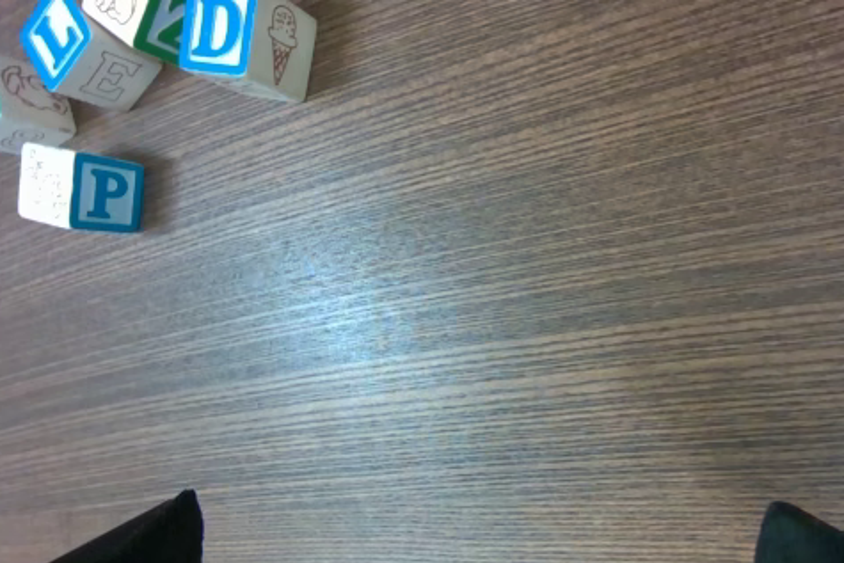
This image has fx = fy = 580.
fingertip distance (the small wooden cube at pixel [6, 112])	26.2 cm
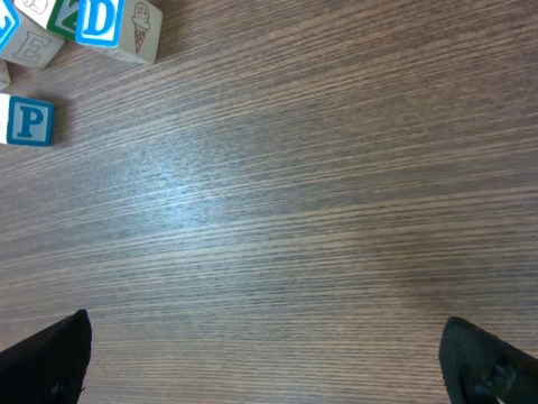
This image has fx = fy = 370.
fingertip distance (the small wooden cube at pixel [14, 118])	21.4 cm
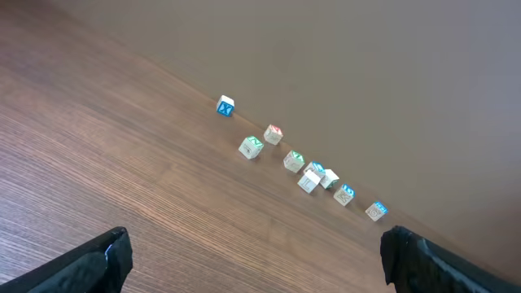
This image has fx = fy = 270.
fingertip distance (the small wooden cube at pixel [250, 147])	39.3 cm
